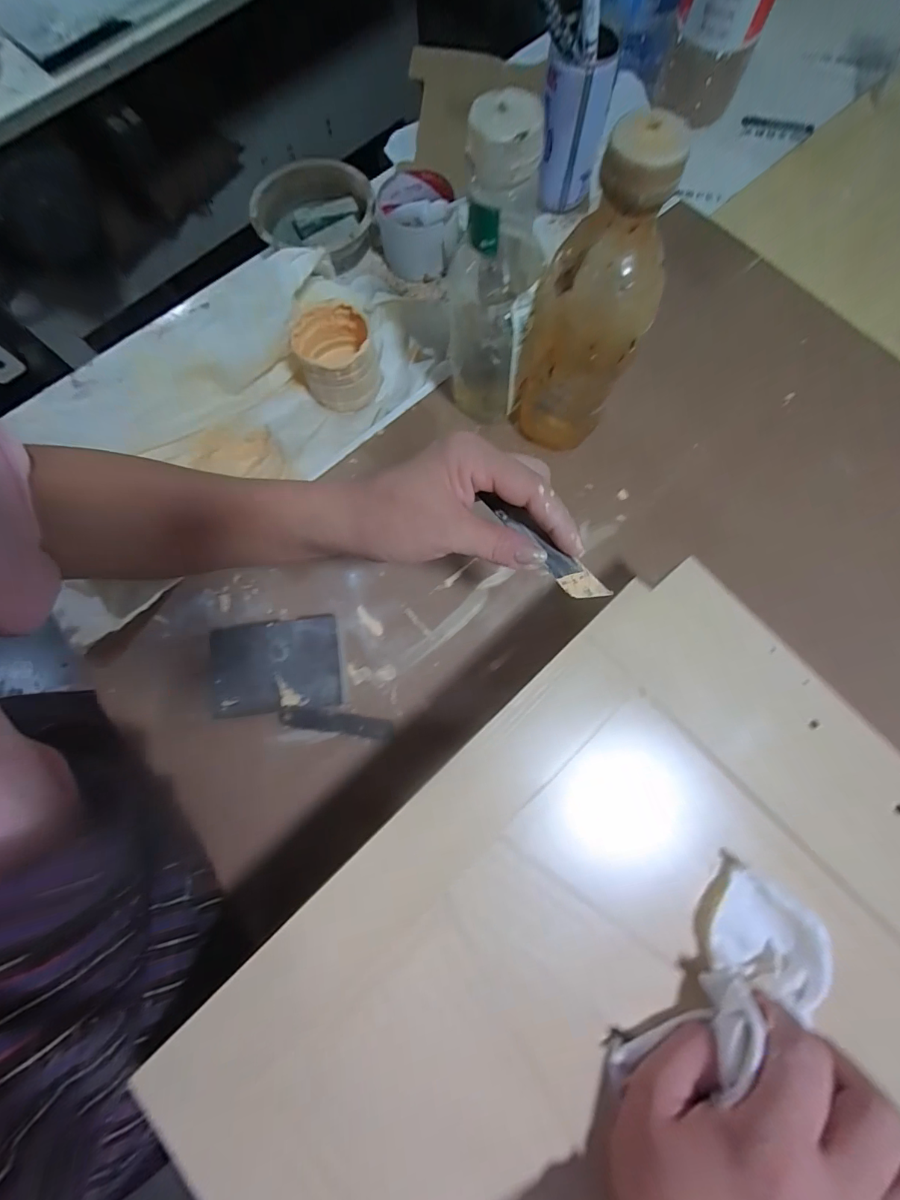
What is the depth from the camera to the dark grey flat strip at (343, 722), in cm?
35.3
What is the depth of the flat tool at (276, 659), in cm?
35.0
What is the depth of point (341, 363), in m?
0.382
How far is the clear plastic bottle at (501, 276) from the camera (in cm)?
32.5
